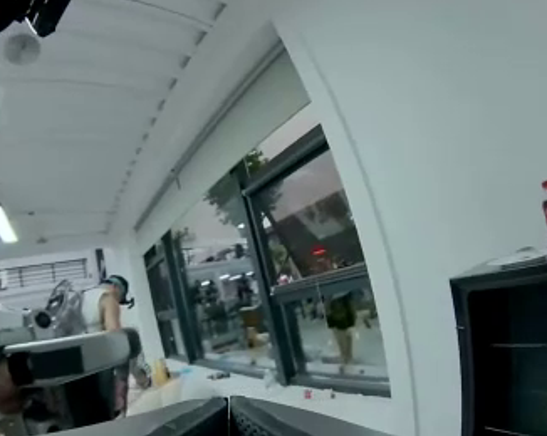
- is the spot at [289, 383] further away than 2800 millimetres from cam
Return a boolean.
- False
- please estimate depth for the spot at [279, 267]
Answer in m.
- 1.715 metres
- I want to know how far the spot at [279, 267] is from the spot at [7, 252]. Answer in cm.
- 376.3 centimetres
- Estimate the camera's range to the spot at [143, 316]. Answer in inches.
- 120.7 inches
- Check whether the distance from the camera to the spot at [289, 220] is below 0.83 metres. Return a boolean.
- False
